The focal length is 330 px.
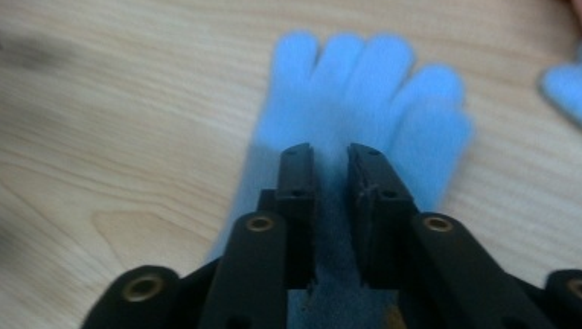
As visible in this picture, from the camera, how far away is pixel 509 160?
11.6 cm

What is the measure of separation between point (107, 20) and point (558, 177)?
0.212 metres

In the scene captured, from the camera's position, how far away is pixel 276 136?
107 millimetres

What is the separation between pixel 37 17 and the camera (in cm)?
17.8

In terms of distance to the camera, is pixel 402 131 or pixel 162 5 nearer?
pixel 402 131

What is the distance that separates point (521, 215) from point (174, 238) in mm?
120

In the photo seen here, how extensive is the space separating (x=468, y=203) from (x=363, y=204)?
56 millimetres

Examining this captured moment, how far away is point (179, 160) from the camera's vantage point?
0.133 meters

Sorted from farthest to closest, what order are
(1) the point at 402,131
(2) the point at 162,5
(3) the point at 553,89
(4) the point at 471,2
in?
(2) the point at 162,5
(4) the point at 471,2
(3) the point at 553,89
(1) the point at 402,131

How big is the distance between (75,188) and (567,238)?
178 mm

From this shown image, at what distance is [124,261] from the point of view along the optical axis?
12.0 centimetres

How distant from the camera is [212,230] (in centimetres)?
12.0

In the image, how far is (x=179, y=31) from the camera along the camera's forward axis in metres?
0.161

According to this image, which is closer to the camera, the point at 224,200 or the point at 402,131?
the point at 402,131

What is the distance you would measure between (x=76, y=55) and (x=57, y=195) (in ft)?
0.242

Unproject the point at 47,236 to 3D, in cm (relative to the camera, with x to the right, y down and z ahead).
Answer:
(-9.3, 2.8, 12.7)

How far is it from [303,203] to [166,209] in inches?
2.86

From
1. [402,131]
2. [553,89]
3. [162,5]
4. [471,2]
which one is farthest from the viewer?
[162,5]

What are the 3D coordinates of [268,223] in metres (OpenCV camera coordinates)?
(-0.005, 0.012, 0.070)

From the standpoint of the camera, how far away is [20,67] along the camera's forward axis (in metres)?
0.164

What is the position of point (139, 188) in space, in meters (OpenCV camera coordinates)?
(-0.059, 0.009, 0.130)

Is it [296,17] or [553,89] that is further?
[296,17]

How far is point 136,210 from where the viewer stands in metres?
0.127
